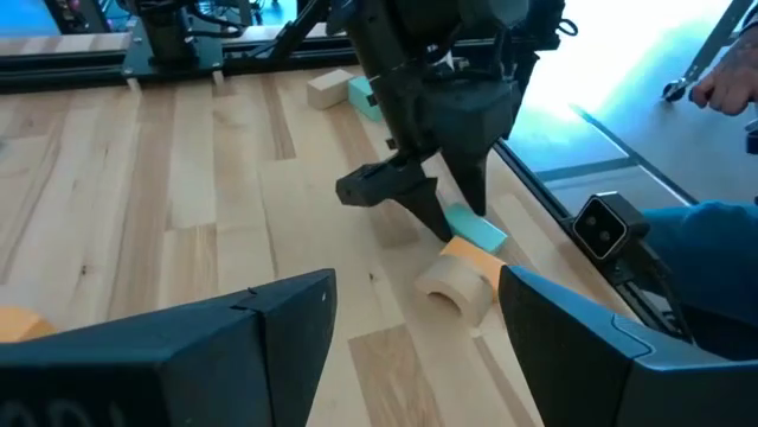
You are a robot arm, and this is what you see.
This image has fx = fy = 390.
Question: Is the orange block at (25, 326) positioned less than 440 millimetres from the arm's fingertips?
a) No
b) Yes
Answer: b

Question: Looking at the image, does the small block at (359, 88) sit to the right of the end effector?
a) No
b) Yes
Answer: a

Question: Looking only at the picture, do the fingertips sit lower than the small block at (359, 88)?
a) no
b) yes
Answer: b

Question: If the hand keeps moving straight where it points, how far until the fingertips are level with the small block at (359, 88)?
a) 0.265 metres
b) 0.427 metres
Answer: b

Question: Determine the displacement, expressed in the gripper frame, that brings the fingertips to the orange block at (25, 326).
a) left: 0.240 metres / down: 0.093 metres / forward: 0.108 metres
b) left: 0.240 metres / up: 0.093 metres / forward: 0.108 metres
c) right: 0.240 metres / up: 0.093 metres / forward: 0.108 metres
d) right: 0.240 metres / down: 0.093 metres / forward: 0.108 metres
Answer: a

